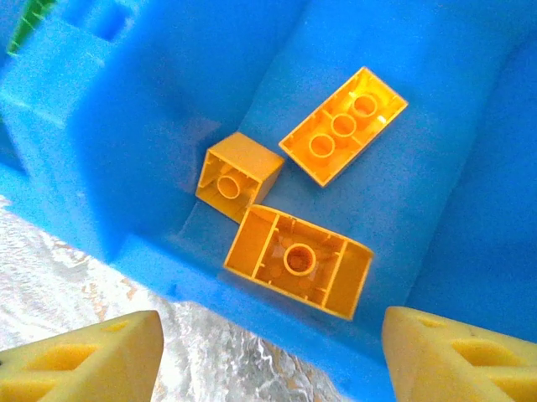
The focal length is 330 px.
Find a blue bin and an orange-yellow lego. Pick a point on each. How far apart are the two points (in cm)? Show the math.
Blue bin: at (120, 92), depth ≈ 9.3 cm
Orange-yellow lego: at (327, 141), depth ≈ 16.6 cm
Gap in the image plane ≈ 7.2 cm
Depth gap = 16.6 - 9.3 = 7.3 cm
Straight-line distance = √(gap in the image plane² + depth gap²) = √(7.2² + 7.3²) = 10.3 cm
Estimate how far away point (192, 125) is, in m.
0.142
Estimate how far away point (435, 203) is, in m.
0.179
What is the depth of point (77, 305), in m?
0.180
